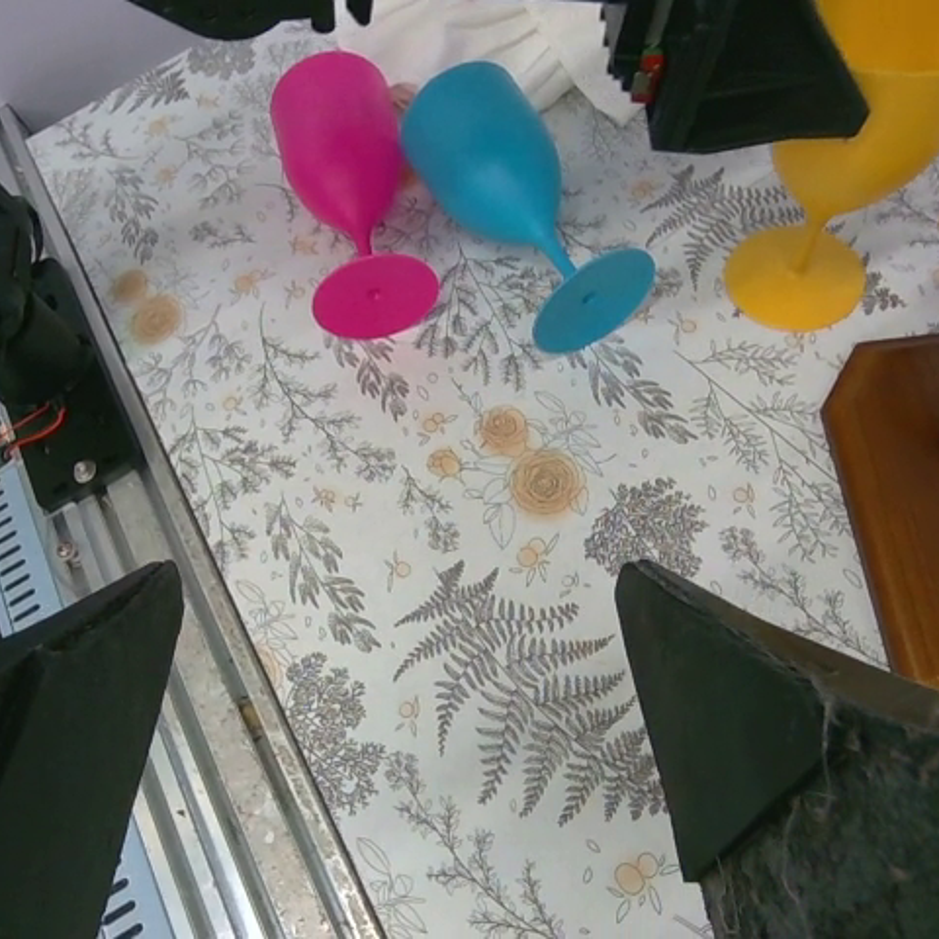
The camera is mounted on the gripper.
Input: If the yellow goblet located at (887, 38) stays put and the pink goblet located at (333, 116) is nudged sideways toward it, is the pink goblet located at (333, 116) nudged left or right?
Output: Right
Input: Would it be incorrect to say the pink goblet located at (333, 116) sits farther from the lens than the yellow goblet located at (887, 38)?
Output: No
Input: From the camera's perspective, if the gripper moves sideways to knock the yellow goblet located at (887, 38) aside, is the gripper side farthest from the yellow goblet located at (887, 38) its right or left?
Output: Left
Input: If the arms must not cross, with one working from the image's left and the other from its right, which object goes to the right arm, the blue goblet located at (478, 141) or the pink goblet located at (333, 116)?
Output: The blue goblet
